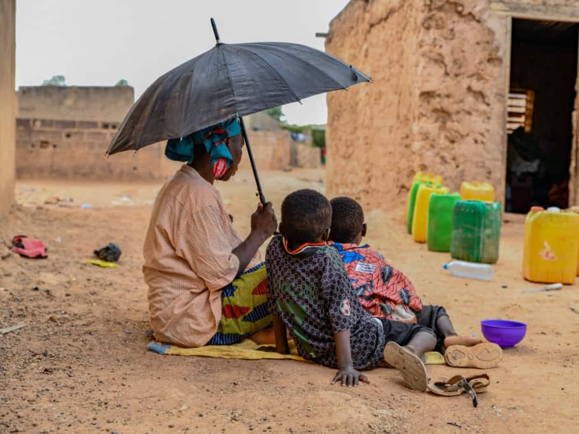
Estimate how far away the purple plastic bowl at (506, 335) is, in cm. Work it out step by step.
Edges: (481, 331), (526, 331)
True size ≈ 23.9 cm
Size in pixels = 526 - 481 = 45 px
Focal length ≈ 640 px
Depth = focal length · true size / size in pixels = 640 · 23.9 / 45 = 339.9 cm
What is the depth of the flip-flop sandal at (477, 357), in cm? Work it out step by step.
Edges: (443, 355), (502, 355)
True size ≈ 27.0 cm
Size in pixels = 502 - 443 = 59 px
Depth = focal length · true size / size in pixels = 640 · 27.0 / 59 = 292.9 cm
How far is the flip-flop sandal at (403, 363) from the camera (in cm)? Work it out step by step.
Edges: (387, 342), (427, 387)
True size ≈ 24.0 cm
Size in pixels = √((427 - 387)² + (387 - 342)²) = 60 px
Depth = focal length · true size / size in pixels = 640 · 24.0 / 60 = 256.0 cm
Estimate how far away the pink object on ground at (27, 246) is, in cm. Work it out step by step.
Edges: (11, 242), (47, 252)
True size ≈ 31.7 cm
Size in pixels = √((47 - 11)² + (252 - 242)²) = 37 px
Depth = focal length · true size / size in pixels = 640 · 31.7 / 37 = 548.3 cm
